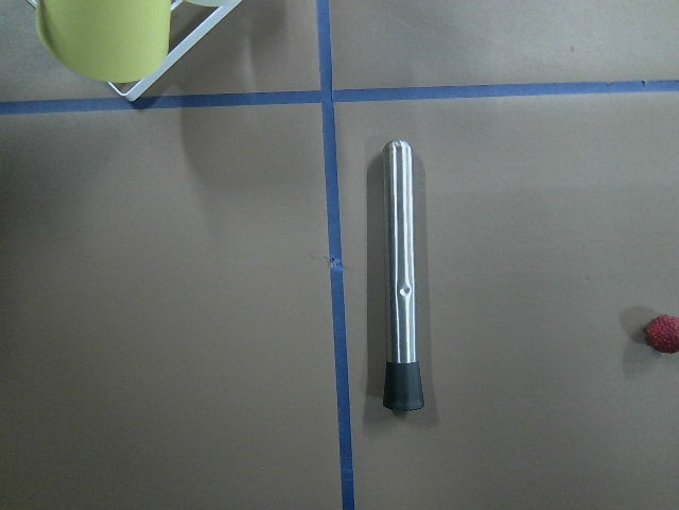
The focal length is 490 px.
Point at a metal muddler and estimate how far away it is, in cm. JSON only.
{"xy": [401, 377], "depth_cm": 37.5}
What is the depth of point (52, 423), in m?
0.38
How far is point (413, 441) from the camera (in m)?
0.40
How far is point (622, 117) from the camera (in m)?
0.41
